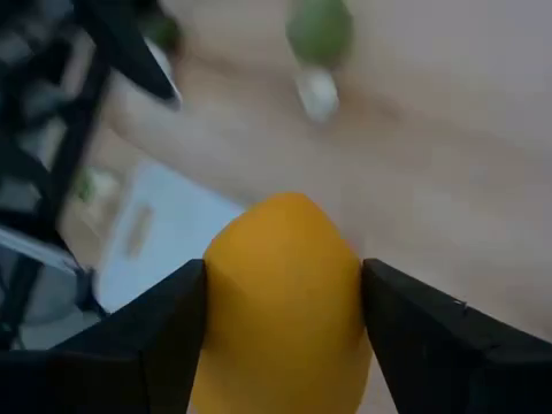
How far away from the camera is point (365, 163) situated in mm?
279

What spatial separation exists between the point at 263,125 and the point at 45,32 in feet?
0.641

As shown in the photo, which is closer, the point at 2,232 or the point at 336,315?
the point at 336,315

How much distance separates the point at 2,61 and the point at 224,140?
0.718 feet

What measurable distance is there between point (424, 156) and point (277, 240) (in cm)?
18.6

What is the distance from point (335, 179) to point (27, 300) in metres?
0.610

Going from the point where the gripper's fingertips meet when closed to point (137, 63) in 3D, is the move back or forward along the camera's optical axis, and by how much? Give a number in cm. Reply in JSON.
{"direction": "forward", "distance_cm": 6.7}

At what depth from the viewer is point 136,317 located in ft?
0.221

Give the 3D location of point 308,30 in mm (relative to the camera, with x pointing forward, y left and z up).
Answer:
(284, -24, 133)

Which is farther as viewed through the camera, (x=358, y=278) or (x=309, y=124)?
(x=309, y=124)

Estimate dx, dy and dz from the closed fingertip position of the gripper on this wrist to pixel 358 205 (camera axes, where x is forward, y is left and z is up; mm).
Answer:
(167, -56, 20)

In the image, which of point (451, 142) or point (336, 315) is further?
point (451, 142)

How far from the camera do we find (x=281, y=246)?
0.326ft

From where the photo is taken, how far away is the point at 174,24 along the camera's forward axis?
0.460 metres

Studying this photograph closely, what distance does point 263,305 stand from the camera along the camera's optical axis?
9.4cm

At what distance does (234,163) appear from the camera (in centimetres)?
36.3

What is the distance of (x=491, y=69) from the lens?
0.237 meters

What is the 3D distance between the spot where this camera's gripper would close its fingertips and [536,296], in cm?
16.7

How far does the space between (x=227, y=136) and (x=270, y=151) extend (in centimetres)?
6.2

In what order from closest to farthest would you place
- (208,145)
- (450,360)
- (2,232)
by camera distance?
(450,360) < (208,145) < (2,232)

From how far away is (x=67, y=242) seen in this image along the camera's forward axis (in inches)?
22.26

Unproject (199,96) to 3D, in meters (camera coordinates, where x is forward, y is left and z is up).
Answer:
(0.415, 0.086, 0.124)

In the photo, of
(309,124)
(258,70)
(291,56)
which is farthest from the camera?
(258,70)

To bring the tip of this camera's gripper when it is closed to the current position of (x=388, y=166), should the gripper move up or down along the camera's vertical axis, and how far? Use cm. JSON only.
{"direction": "up", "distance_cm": 4.8}

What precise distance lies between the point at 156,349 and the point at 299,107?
0.286 meters

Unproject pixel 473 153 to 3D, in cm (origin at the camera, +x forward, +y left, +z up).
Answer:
(23.5, -12.0, 3.3)

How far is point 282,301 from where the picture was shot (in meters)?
0.094
